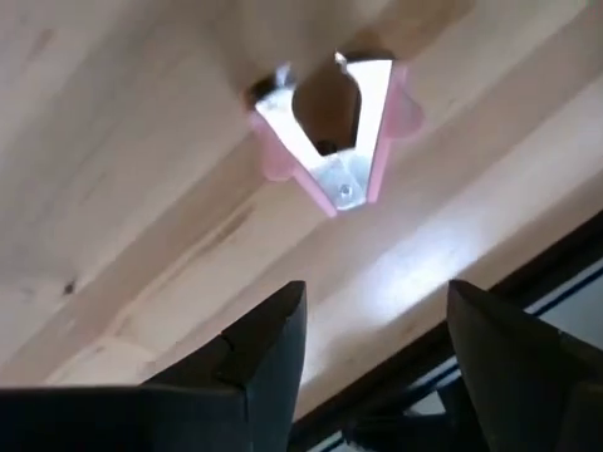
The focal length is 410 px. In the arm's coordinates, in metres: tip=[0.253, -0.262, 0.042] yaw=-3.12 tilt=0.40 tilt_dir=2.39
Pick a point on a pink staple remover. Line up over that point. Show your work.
Pink staple remover: pixel (341, 176)
Going straight down, the gripper lands at: (339, 214)
Gap right in the image ≈ -0.002 m
Gap up in the image ≈ 0.017 m
Image right, in the arm's axes = (cos(yaw), sin(yaw)) = (cos(-3.12), sin(-3.12)) = (-1.000, -0.022)
Image up, in the arm's axes = (-sin(yaw), cos(yaw)) = (0.022, -1.000)
Move = gap right · image right + gap up · image up = -0.002 · (-1.000, -0.022) + 0.017 · (0.022, -1.000) = (0.002, -0.017) m
New position = tip + move = (0.253, -0.262) + (0.002, -0.017) = (0.255, -0.279) m
Length of the move = √(0.002² + (-0.017)²) = 0.017 m
Lined up already (within 0.02 m)? 0.017 < 0.02, so yes
